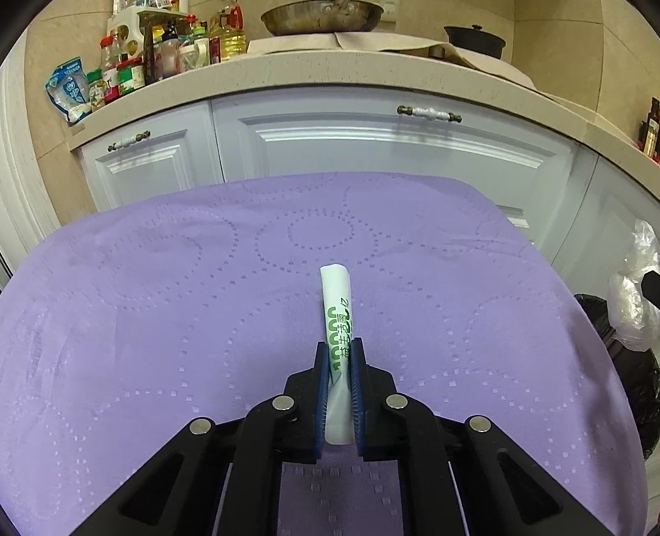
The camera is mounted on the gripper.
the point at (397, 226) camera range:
9.4 in
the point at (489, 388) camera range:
4.8 in
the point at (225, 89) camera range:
14.5 in
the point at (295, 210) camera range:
10.3 in
